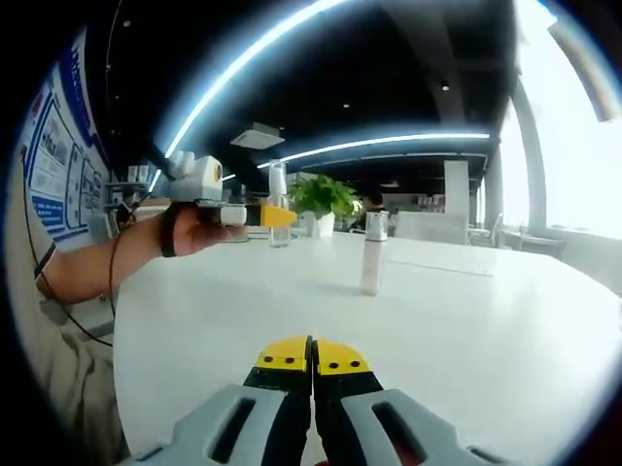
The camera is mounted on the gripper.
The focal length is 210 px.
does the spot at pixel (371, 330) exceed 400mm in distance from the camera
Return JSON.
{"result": false}
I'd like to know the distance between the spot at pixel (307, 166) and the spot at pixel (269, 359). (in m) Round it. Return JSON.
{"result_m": 5.53}
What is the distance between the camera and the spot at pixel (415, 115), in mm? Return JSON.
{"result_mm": 2669}
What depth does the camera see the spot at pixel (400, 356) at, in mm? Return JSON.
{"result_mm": 147}
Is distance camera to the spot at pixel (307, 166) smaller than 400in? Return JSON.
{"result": true}
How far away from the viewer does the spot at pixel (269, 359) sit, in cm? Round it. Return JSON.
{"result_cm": 8}
